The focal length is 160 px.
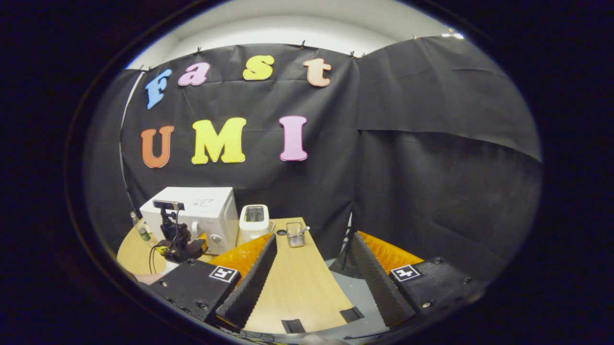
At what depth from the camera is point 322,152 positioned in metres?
0.98

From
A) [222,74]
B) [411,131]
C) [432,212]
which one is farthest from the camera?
[222,74]

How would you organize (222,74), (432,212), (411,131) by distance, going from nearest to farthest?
(432,212)
(411,131)
(222,74)

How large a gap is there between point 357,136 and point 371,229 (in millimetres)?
736

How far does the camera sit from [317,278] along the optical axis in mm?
441

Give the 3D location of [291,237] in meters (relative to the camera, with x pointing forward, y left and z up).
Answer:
(0.642, 0.077, -0.316)

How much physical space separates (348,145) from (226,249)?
0.98m

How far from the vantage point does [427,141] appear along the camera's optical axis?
508 millimetres

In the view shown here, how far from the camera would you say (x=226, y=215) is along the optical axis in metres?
0.54

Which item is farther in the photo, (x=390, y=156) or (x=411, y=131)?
(x=390, y=156)

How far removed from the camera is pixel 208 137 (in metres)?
0.77

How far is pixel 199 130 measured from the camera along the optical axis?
74.0cm

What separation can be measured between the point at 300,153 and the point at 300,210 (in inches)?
17.69

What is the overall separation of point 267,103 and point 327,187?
2.459ft

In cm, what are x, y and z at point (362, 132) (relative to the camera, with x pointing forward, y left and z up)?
(95.8, -36.9, 33.8)

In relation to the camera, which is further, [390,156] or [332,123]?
[332,123]

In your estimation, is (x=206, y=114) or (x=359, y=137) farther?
(x=359, y=137)

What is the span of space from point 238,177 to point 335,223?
821 mm

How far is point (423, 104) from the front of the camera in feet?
1.54

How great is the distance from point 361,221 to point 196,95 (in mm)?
1532

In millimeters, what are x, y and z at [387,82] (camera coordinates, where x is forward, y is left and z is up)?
(643, -460, 625)

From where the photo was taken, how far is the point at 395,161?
2.337ft

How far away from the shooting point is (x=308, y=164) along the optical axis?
0.97 metres
